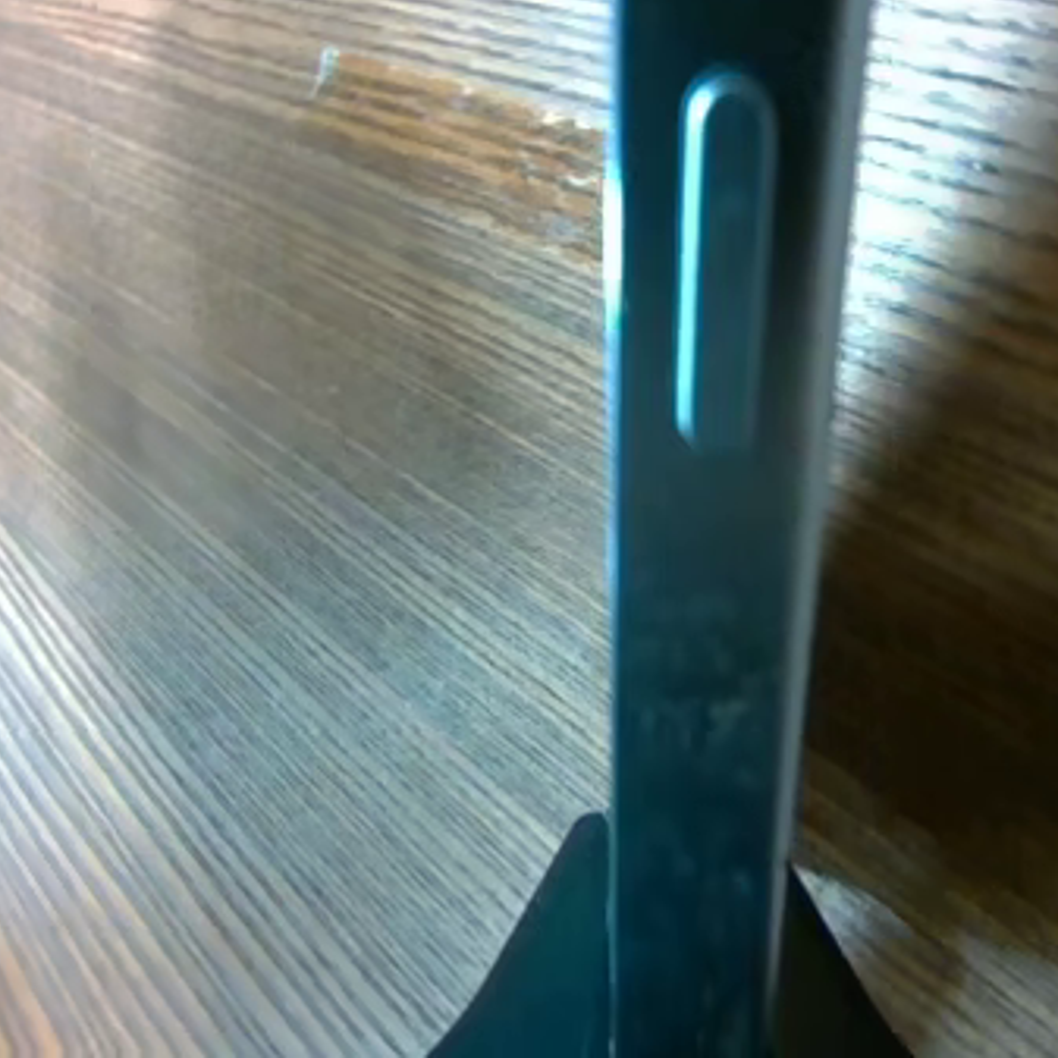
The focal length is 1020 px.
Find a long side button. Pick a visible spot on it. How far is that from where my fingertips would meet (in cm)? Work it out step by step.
Where the fingertips would meet: at (678, 864), depth ≈ 9.5 cm
Long side button: at (729, 259), depth ≈ 4.8 cm
Forward = object depth − fingertip depth = 4.8 − 9.5 = -4.7 cm
Right of the fingertips ≈ 0.3 cm
Down from the fingertips ≈ -4.6 cm
Distance = √(forward² + right² + down²) = √((-4.7)² + 0.3² + (-4.6)²) = 6.6 cm
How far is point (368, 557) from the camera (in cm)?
16.7
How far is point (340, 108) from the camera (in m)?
0.17
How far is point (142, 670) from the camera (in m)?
0.21
